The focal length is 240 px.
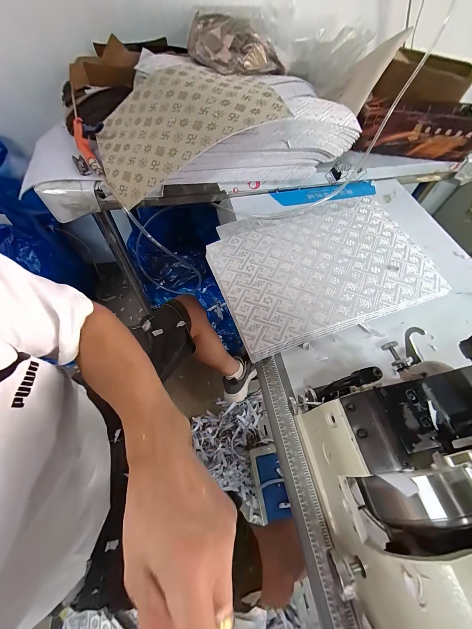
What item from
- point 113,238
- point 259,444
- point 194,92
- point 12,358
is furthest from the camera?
point 259,444

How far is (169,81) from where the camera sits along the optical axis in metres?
0.51

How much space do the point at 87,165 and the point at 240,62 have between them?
419mm

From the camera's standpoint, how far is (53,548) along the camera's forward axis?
279 mm

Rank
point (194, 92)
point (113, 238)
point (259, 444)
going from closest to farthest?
point (194, 92) → point (113, 238) → point (259, 444)

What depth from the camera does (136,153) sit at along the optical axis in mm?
496

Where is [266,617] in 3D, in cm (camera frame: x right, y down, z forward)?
(9.0, 90.0, 69.9)

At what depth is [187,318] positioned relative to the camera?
0.62 metres

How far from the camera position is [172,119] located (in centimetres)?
47.7

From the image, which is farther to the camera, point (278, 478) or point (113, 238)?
point (278, 478)

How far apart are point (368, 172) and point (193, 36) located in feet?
1.73

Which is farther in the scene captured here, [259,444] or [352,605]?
[259,444]

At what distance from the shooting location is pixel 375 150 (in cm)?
63.9

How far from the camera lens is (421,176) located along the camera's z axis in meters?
0.67

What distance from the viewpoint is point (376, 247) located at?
0.50m

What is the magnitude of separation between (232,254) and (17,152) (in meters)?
0.82

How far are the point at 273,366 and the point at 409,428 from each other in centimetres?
20.2

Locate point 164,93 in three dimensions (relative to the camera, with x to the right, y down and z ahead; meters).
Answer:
(-0.149, -0.460, 0.490)

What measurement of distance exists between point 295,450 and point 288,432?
0.97 inches

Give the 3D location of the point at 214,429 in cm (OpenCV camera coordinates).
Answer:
(-9.0, 47.2, 97.0)

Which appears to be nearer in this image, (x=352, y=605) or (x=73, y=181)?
(x=352, y=605)

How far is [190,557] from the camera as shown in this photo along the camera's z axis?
140 mm

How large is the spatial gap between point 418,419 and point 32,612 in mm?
502
